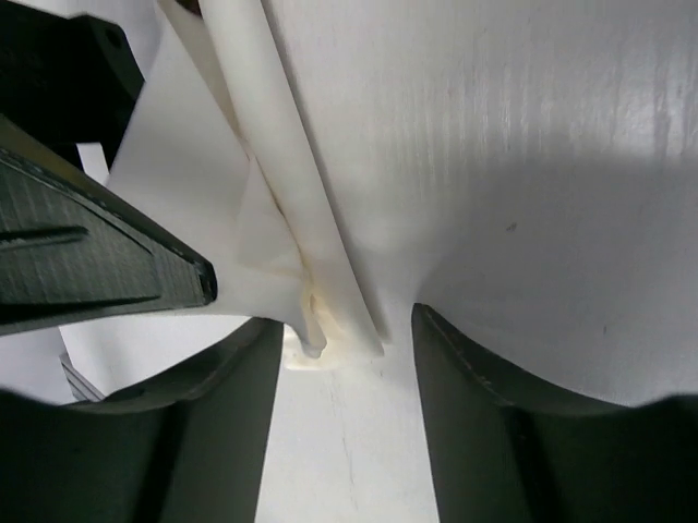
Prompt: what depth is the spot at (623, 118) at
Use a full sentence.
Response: The distance from the camera to the spot at (623, 118) is 100 millimeters.

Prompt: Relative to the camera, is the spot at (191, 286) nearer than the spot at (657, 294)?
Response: no

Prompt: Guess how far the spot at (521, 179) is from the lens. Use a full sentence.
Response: From where the picture was taken, the spot at (521, 179) is about 120 millimeters away.

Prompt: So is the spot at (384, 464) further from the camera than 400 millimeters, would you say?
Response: no

